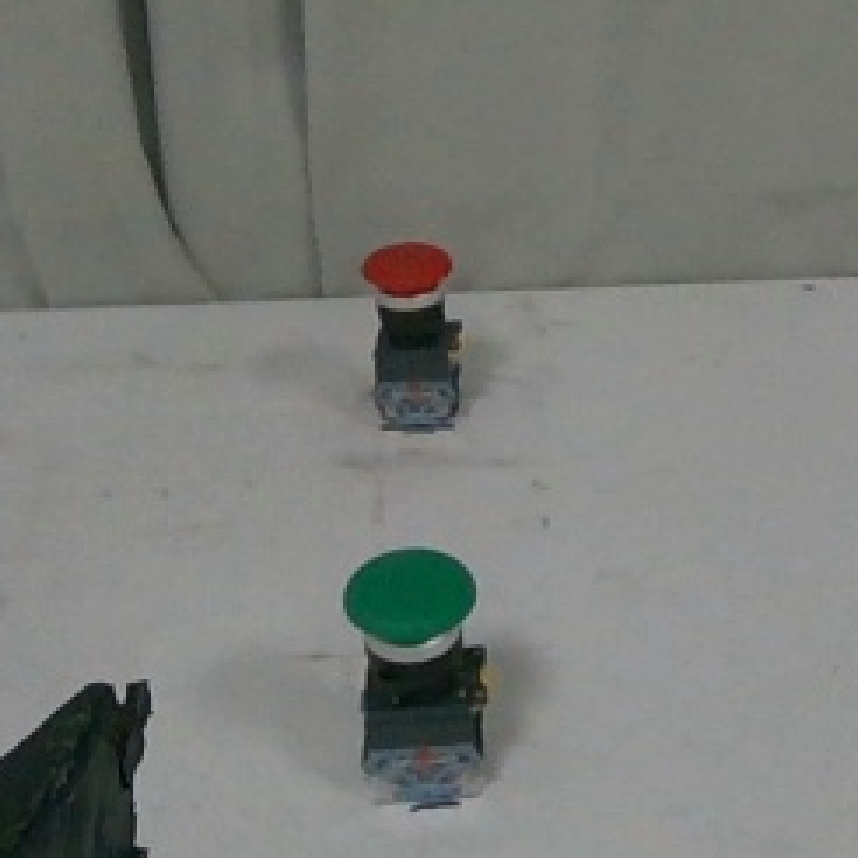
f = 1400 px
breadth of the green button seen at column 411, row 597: 0.038 m
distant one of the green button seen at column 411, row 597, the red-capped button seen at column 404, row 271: the red-capped button
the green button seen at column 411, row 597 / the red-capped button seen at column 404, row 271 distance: 0.213 m
